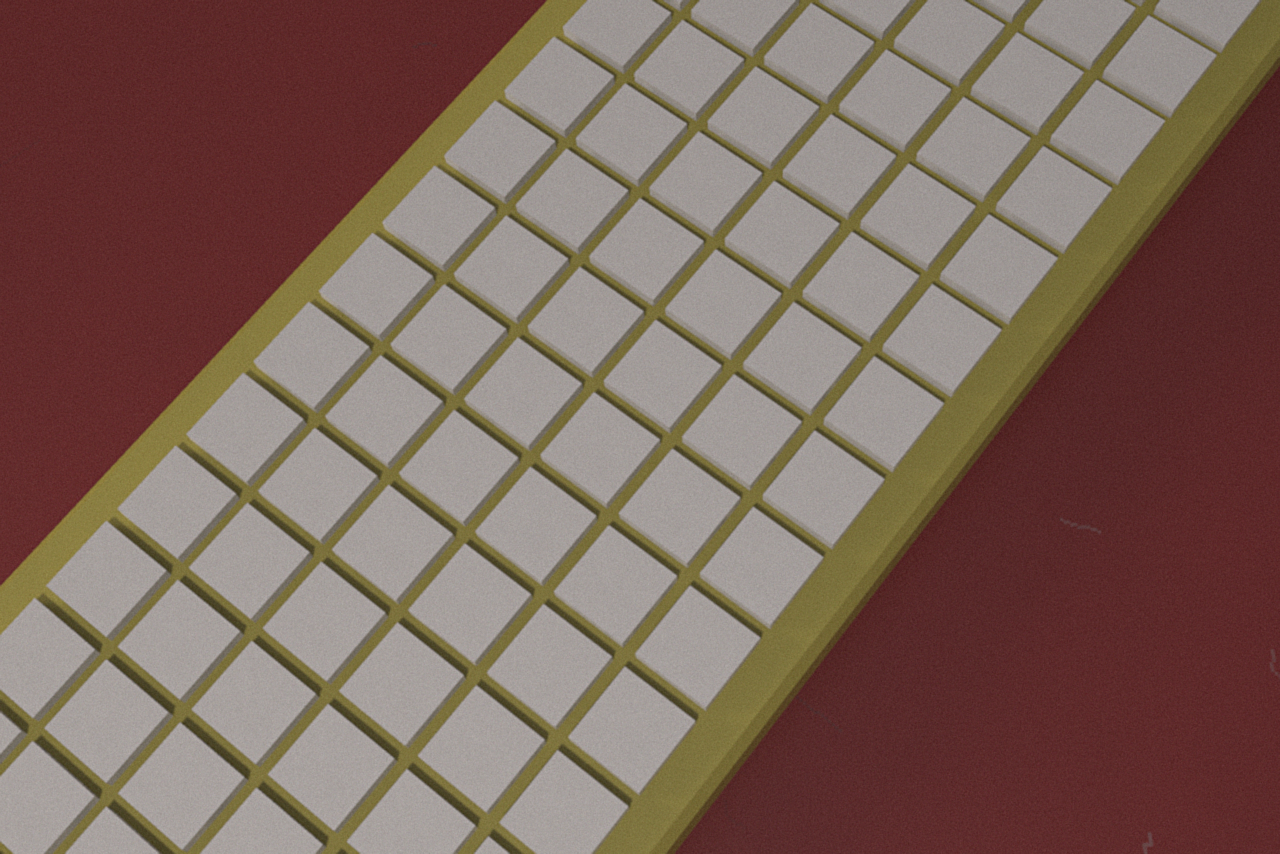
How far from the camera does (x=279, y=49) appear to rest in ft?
1.27

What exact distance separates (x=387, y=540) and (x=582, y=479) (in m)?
0.04

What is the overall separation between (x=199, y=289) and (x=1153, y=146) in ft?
0.65

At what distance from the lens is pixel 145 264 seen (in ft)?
1.21

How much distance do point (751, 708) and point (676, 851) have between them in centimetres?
3.0

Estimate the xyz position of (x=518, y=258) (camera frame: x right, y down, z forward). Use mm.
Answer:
(-24, -33, 346)

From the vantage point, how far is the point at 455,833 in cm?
30.6

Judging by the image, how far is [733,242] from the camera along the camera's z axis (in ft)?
1.13

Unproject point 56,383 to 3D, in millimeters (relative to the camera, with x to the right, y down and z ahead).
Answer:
(-120, -9, 361)

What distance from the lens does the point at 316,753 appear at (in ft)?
1.02

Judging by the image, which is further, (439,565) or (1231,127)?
(1231,127)

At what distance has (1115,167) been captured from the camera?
13.61 inches

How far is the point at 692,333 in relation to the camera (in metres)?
0.34

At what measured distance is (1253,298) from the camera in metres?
0.35

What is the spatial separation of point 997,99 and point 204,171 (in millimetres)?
168

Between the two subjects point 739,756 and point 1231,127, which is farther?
point 1231,127

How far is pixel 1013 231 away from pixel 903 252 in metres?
0.02

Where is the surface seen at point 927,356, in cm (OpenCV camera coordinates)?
(5.5, -1.3, 33.3)

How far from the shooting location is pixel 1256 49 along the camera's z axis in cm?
35.7

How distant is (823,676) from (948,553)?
3.4 cm
